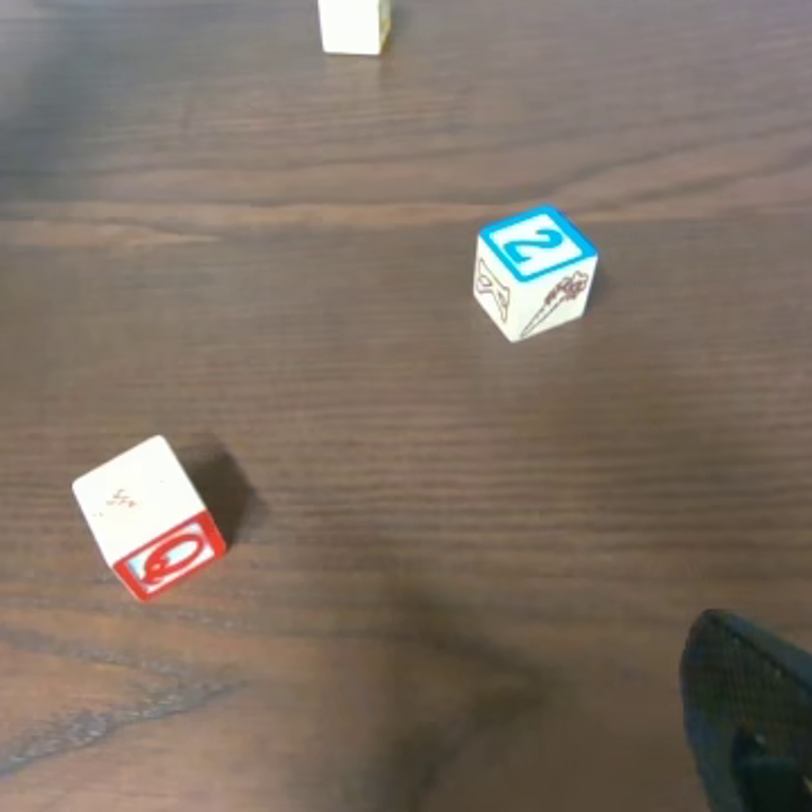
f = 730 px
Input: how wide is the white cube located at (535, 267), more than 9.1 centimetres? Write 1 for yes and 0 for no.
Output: 0
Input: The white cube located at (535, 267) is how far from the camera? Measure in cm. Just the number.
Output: 23.7
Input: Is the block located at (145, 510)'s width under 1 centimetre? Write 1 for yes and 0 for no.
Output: 0
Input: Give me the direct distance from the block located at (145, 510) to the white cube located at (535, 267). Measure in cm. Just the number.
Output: 14.4
